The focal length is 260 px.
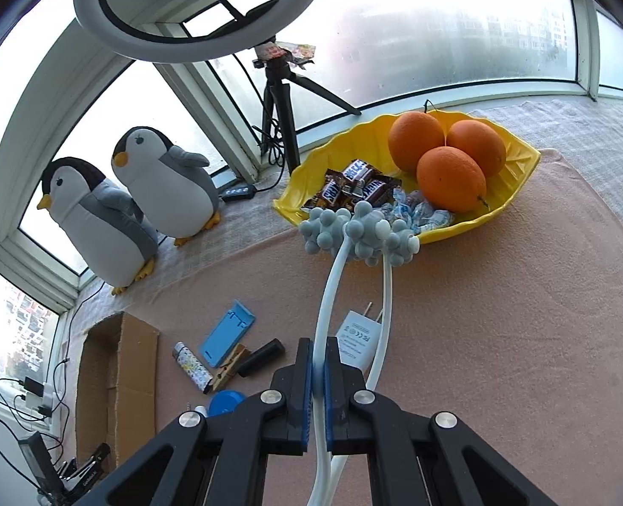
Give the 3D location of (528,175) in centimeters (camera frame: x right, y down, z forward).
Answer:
(22.6, -8.9, 19.9)

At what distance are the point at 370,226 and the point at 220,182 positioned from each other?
396 millimetres

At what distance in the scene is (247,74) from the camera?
1.105 feet

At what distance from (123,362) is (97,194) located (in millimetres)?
293

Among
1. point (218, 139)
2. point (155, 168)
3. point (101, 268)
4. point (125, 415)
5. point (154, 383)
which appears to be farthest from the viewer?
point (101, 268)

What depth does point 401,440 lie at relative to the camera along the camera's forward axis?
5.4 cm

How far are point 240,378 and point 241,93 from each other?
40.7 centimetres

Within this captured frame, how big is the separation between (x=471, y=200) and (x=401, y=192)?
0.07 metres

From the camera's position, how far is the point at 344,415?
0.07 m

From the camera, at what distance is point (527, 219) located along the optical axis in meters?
0.21

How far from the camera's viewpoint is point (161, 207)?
0.36 m

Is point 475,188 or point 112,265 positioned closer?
point 475,188

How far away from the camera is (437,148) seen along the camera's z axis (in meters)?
0.23

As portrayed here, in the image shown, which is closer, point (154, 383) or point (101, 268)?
point (154, 383)

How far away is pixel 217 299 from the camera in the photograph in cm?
31.4

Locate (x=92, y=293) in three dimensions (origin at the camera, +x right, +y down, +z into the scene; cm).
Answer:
(-59.1, 9.1, 52.2)

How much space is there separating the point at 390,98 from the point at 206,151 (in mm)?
342

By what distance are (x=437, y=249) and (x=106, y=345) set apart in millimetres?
529

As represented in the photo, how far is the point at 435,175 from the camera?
8.66 inches

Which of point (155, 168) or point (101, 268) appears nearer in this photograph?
point (155, 168)

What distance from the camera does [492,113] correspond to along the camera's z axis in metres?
0.34

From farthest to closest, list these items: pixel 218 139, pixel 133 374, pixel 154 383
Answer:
pixel 218 139
pixel 154 383
pixel 133 374

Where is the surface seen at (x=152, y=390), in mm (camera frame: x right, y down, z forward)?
(-209, 172, 260)
